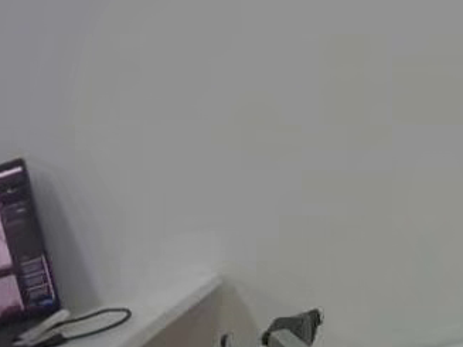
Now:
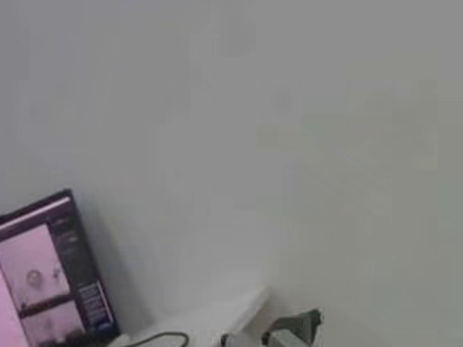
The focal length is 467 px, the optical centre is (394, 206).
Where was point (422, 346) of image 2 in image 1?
[372, 343]
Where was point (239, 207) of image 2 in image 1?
[198, 190]
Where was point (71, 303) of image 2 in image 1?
[11, 277]
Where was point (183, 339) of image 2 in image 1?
[125, 314]
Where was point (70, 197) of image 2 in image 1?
[22, 167]
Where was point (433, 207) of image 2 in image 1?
[392, 202]
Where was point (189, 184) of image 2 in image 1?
[148, 163]
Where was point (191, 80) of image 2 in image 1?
[161, 59]
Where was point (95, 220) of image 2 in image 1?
[47, 193]
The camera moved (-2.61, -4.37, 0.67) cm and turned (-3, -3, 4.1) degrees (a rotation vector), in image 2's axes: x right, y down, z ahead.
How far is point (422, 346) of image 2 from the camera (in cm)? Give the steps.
Match in image 1: (372, 343)
Lens distortion: small
Corrected for the turn = (372, 343) rotated by (3, 3, -4.1) degrees = (405, 317)
Disparity in y = 317 - 346 = -29 px
Pixels from centre = 317 - 206 = 111 px
Depth = (focal length * move down - pixels from centre * move ahead) / disparity = (467 * (-4.37) - 111 * 0.67) / (-29) = (-2040.79 - 74.37) / (-29) = -2115.16 / (-29) = 72.9 cm
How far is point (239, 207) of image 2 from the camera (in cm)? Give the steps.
Match in image 1: (198, 190)
Lens distortion: small
Corrected for the turn = (198, 190) rotated by (3, 3, -4.1) degrees = (224, 179)
Disparity in y = 179 - 207 = -28 px
Pixels from centre = 179 - 206 = -27 px
Depth = (focal length * move down - pixels from centre * move ahead) / disparity = (467 * (-4.37) - (-27) * 0.67) / (-28) = (-2040.79 - (-18.09)) / (-28) = -2022.7 / (-28) = 72.2 cm
